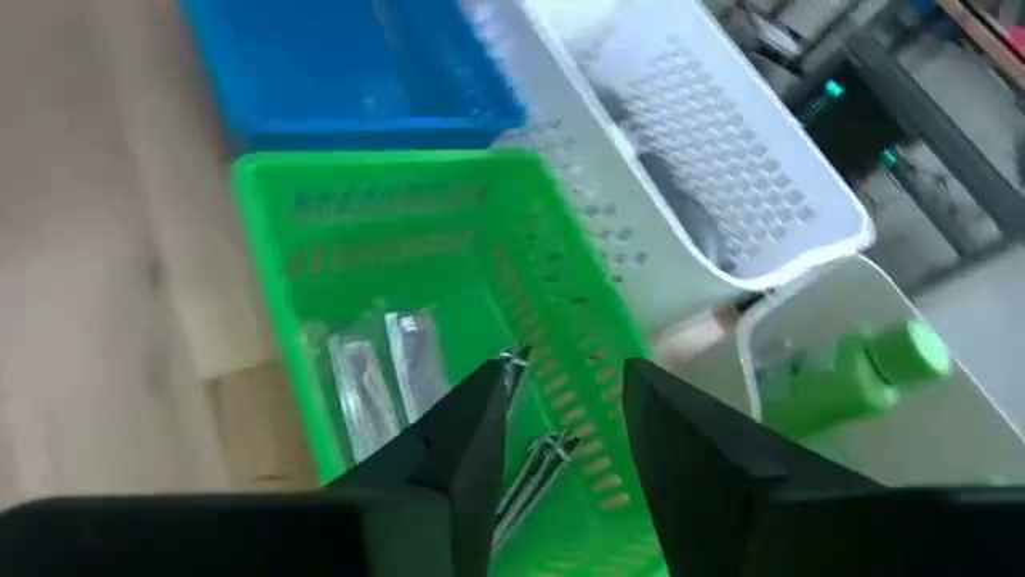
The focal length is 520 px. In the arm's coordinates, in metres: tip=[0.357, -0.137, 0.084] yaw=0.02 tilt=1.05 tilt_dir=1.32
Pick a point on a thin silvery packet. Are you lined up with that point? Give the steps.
Thin silvery packet: pixel (537, 476)
Going straight down, the gripper lands at: (437, 488)
Gap right in the picture ≈ 0.034 m
Gap up in the picture ≈ 0.006 m
Picture right, in the arm's axes = (cos(yaw), sin(yaw)) = (cos(0.02), sin(0.02)) = (1.000, 0.020)
Picture up, in the arm's axes = (-sin(yaw), cos(yaw)) = (-0.020, 1.000)
Move = gap right × picture right + gap up × picture up = 0.034 × (1.000, 0.020) + 0.006 × (-0.020, 1.000) = (0.034, 0.007) m
Goal = tip + move = (0.357, -0.137) + (0.034, 0.007) = (0.391, -0.130) m
Length of the move = √(0.034² + 0.007²) = 0.035 m
Lined up (within 0.02 m)? 0.035 ≥ 0.02, so no
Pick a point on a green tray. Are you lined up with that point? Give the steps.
Green tray: pixel (273, 191)
Going straight down, the gripper lands at: (437, 488)
Gap right in the picture ≈ -0.073 m
Gap up in the picture ≈ 0.064 m
Picture right, in the arm's axes = (cos(yaw), sin(yaw)) = (cos(0.02), sin(0.02)) = (1.000, 0.020)
Picture up, in the arm's axes = (-sin(yaw), cos(yaw)) = (-0.020, 1.000)
Move = gap right × picture right + gap up × picture up = -0.073 × (1.000, 0.020) + 0.064 × (-0.020, 1.000) = (-0.074, 0.063) m
Goal = tip + move = (0.357, -0.137) + (-0.074, 0.063) = (0.283, -0.074) m
Length of the move = √((-0.074)² + 0.063²) = 0.097 m
Lined up (within 0.02 m)? 0.097 ≥ 0.02, so no
